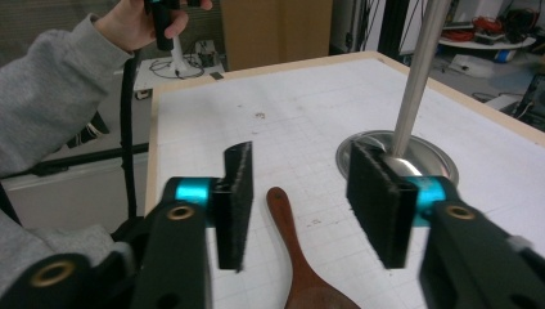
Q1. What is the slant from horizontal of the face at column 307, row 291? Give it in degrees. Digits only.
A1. 2

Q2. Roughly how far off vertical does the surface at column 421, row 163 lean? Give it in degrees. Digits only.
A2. 85

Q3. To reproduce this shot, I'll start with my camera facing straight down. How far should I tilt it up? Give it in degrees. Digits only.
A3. 53

